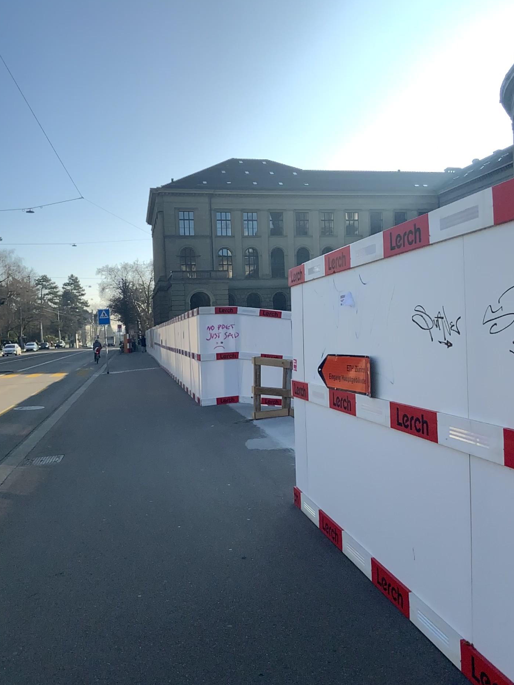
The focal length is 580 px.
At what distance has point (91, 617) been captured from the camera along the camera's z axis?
3.26 metres

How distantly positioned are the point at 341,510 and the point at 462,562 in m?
1.66

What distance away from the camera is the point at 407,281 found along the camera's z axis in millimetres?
3046

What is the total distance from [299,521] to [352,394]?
1424mm

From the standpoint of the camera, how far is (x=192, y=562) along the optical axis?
3.94 m

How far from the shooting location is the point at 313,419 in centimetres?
474

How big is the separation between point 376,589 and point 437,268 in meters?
1.87

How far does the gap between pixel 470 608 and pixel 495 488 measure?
0.59m

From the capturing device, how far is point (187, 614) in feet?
10.6

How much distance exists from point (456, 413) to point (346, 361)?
130 cm

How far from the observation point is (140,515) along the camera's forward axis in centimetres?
485

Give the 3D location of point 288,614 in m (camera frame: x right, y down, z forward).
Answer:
(0.17, 1.47, 3.18)

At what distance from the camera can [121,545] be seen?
4268 millimetres

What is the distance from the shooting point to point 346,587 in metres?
3.47

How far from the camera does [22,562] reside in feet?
13.3

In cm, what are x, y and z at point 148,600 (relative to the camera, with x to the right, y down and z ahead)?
(-63, 150, 342)

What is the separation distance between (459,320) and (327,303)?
1.95 m

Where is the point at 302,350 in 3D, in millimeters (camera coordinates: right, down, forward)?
(378, 66, 4817)
